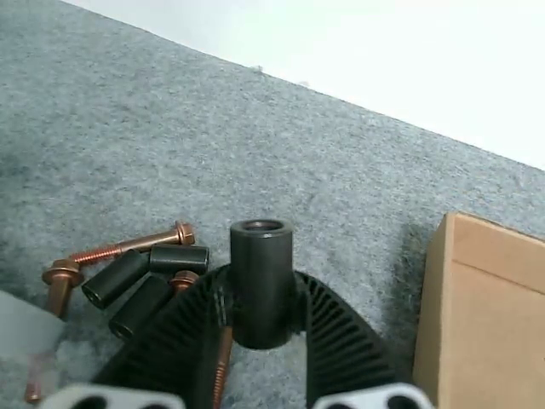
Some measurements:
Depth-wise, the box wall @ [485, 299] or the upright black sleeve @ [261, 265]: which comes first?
the upright black sleeve
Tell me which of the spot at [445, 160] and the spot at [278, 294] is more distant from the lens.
the spot at [445, 160]
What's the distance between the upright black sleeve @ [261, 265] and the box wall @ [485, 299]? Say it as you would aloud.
twenty-one centimetres
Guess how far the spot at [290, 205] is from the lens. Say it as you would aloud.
thirty centimetres
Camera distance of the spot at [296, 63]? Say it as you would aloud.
forty-five centimetres
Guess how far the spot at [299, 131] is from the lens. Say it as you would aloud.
thirty-eight centimetres
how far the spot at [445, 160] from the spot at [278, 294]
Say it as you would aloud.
thirty-two centimetres
